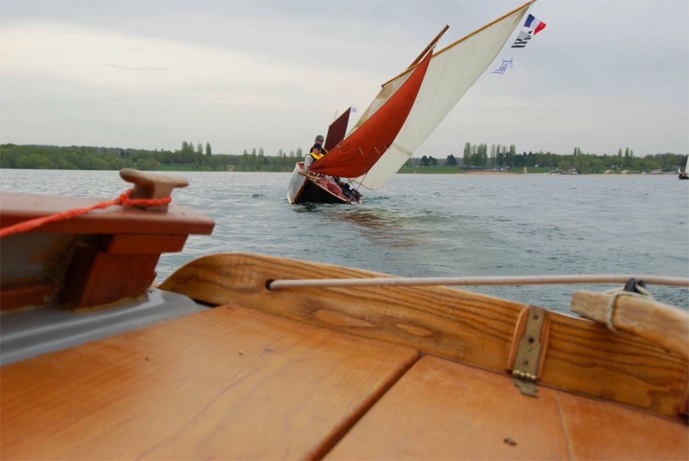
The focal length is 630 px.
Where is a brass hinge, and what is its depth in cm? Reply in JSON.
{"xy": [528, 349], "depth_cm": 63.4}
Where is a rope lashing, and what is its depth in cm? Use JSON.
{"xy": [624, 292], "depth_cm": 56.8}
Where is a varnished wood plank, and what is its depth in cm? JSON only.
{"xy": [456, 418], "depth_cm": 54.7}
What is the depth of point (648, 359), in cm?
59.4
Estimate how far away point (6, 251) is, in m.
0.617
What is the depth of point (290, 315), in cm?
75.0
